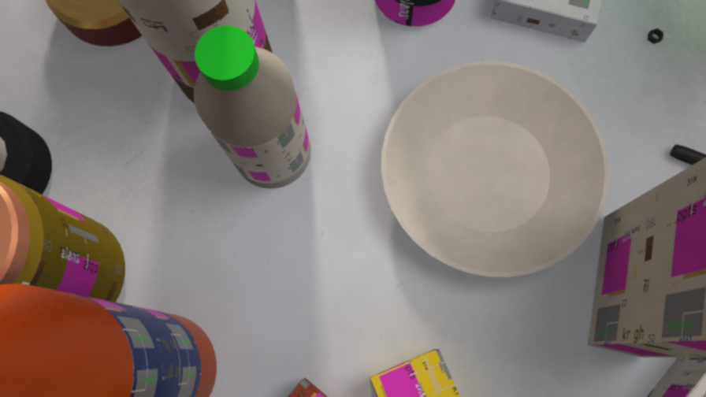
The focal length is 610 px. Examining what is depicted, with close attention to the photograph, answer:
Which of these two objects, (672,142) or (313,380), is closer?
(313,380)

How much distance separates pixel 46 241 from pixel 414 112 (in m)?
0.249

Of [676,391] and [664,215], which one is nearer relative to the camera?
[664,215]

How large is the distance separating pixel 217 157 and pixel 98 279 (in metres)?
0.120

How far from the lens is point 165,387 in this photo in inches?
12.22

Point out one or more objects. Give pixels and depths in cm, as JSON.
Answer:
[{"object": "bottle", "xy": [250, 108], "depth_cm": 32.6}, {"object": "nut", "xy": [657, 33], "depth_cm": 46.3}, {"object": "plate", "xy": [495, 168], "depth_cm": 43.7}]

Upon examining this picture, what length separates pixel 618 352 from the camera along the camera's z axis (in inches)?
16.04

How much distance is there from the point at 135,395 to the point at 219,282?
0.158 m

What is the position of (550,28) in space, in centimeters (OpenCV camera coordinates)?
(15.0, -12.9, 46.0)

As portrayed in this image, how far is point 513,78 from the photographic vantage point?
1.435ft

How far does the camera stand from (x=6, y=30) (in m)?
0.481

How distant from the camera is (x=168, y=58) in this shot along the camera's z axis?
384 mm

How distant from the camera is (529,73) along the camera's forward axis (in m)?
0.434

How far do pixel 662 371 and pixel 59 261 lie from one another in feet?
1.256

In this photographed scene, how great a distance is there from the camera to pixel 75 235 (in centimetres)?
35.7

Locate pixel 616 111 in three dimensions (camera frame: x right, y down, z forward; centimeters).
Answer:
(19.6, -6.5, 45.0)

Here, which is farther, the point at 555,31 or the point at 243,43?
the point at 555,31

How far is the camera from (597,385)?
40.3 centimetres
